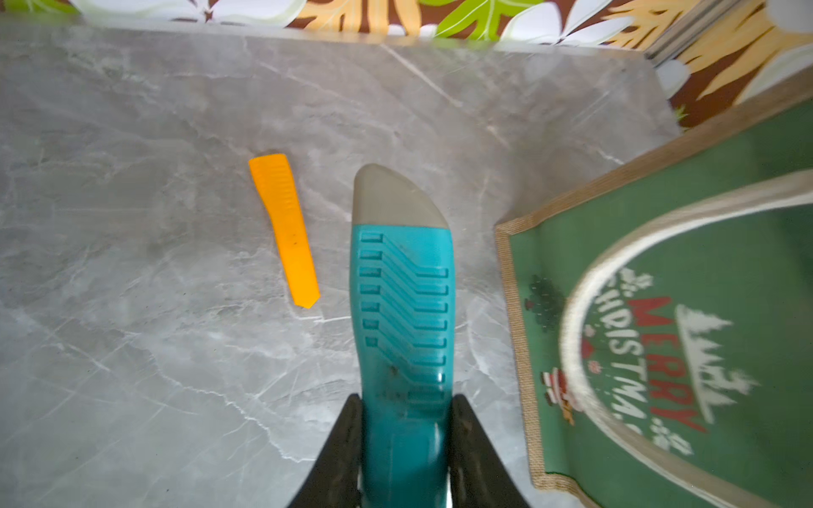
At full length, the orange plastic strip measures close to 14 cm.
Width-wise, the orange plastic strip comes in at 3 cm.
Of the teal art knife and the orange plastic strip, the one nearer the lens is the teal art knife.
